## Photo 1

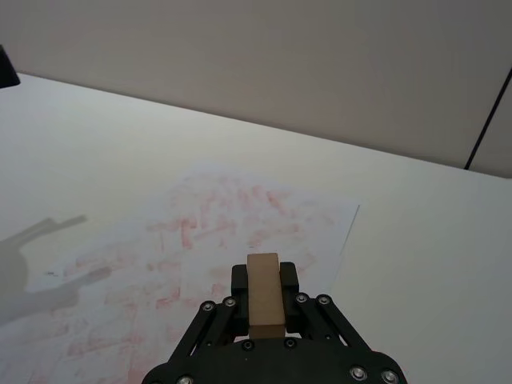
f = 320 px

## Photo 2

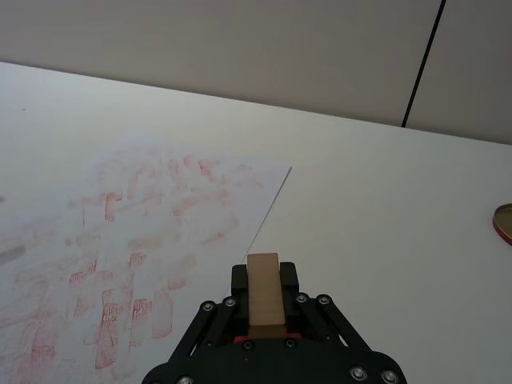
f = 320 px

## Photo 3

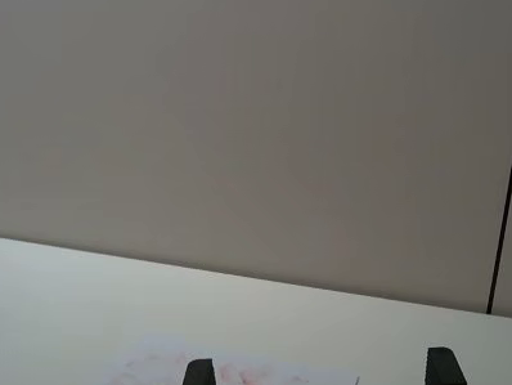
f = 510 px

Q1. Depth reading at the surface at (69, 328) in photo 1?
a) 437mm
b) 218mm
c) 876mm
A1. b) 218mm

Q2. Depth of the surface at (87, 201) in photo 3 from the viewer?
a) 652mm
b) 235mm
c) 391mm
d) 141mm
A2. a) 652mm

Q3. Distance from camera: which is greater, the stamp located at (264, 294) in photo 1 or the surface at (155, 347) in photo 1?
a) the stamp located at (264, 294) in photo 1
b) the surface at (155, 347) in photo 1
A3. b) the surface at (155, 347) in photo 1

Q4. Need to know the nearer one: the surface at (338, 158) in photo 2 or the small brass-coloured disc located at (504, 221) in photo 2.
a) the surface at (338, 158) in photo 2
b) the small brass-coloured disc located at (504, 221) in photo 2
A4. b) the small brass-coloured disc located at (504, 221) in photo 2

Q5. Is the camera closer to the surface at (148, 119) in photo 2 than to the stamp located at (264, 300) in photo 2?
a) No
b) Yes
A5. a) No

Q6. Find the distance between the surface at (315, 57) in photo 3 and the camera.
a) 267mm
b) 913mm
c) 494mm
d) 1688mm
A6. c) 494mm

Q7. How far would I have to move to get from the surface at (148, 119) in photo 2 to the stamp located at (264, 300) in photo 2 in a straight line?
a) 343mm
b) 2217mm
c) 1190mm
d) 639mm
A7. a) 343mm

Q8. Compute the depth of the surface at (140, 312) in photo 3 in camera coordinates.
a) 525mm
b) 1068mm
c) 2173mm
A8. a) 525mm

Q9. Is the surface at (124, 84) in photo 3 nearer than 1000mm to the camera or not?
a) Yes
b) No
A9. a) Yes

